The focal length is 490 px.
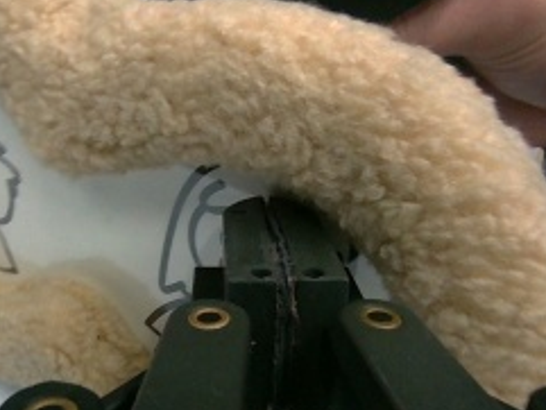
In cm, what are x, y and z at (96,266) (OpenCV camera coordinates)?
(-5.2, 1.8, 14.0)

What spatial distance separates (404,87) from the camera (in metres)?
0.086

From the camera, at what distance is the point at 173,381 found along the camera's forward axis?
59mm

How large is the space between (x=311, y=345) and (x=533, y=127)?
13.9 cm

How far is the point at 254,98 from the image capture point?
8.8 cm

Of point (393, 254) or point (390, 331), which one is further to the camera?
point (393, 254)

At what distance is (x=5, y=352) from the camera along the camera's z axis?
5.38 inches

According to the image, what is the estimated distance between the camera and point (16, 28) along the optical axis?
95 mm

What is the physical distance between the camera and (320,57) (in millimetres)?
86

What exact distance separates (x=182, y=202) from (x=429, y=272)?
0.200 ft

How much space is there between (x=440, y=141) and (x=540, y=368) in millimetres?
40

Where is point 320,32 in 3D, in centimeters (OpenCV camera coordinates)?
(0.8, -2.9, 8.7)

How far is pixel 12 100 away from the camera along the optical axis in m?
0.101

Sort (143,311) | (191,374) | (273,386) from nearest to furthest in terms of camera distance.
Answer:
(191,374) < (273,386) < (143,311)

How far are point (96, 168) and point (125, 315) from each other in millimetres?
53

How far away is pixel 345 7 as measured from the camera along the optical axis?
4.74 inches

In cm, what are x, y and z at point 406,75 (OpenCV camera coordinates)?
(2.2, -2.2, 8.7)

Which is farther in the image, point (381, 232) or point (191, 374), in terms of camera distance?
point (381, 232)

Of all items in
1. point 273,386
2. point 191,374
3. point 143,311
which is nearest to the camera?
point 191,374

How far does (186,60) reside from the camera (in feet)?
0.290

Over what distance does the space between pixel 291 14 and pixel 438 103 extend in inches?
1.15

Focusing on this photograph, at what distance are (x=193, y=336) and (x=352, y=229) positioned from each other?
4.1 cm
